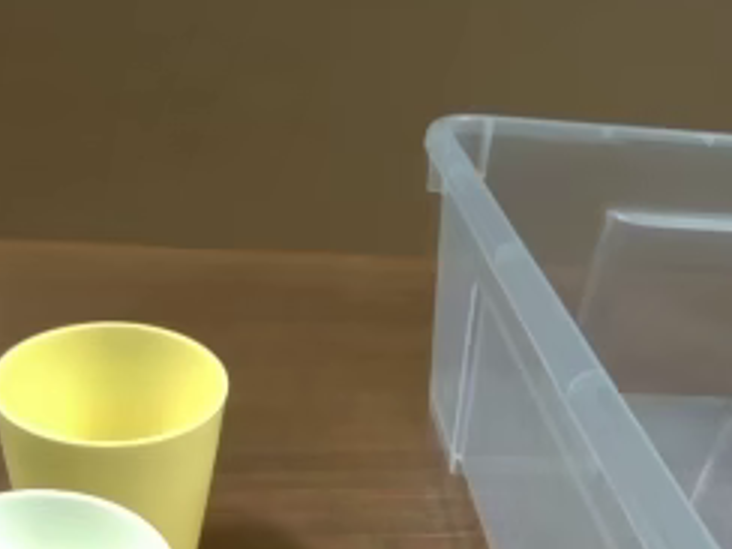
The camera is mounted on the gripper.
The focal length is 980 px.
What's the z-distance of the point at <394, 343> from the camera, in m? 0.530 m
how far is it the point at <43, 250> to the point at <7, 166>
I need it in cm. 5.4 cm
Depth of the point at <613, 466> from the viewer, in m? 0.222 m
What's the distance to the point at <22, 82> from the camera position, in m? 0.564 m
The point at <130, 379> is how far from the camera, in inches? 13.8 in
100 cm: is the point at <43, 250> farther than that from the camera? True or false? false
